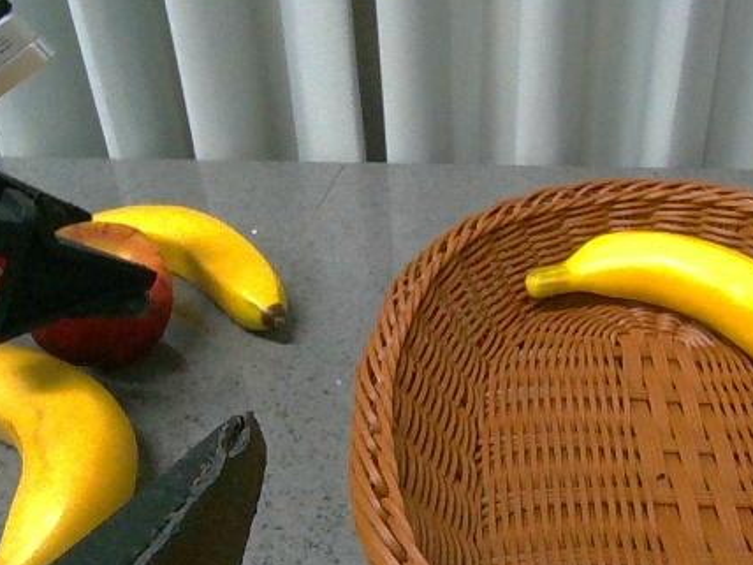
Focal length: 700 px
**Question:** Which is nearer to bumping into the bottom border of the picture: the apple near (106, 342) or the banana near (204, 249)?
[a] the banana [b] the apple
**Answer:** b

**Question:** Would turning the camera left reduce the error in centring the wicker basket near (595, 498)?
[a] no [b] yes
**Answer:** a

